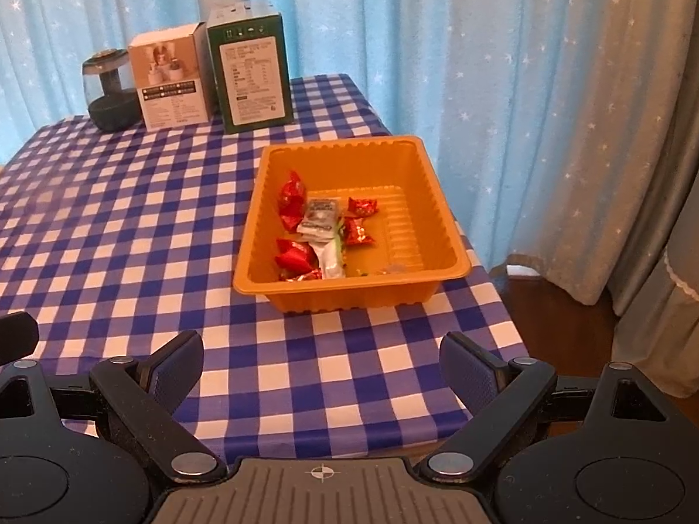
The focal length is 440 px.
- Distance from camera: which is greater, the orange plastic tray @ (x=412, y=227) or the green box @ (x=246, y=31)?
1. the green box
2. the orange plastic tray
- 1. the green box
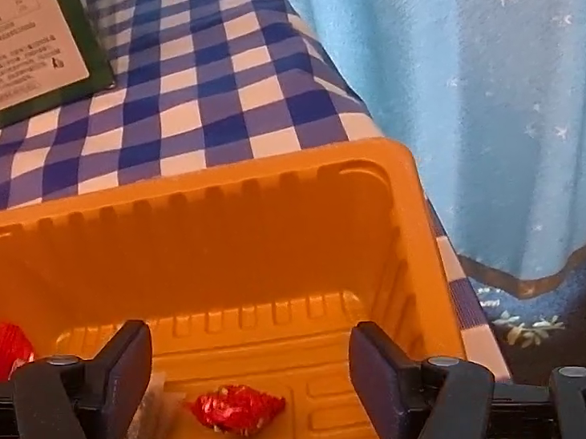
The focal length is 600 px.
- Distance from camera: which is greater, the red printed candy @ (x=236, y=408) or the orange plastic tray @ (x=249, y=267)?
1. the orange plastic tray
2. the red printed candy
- 1. the orange plastic tray
